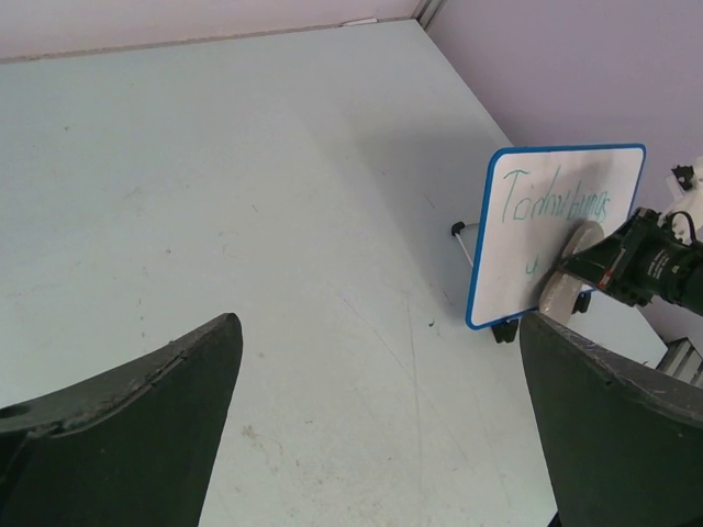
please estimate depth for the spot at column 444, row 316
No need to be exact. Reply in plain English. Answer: It's 57 centimeters away.
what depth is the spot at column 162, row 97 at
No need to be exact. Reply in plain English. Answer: Depth: 55 centimeters.
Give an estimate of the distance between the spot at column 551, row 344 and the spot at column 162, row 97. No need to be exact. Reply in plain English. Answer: I'd say 55 centimeters.
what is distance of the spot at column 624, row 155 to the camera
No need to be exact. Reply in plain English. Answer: About 58 centimeters.
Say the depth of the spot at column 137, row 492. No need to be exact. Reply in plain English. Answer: Its depth is about 9 centimeters.
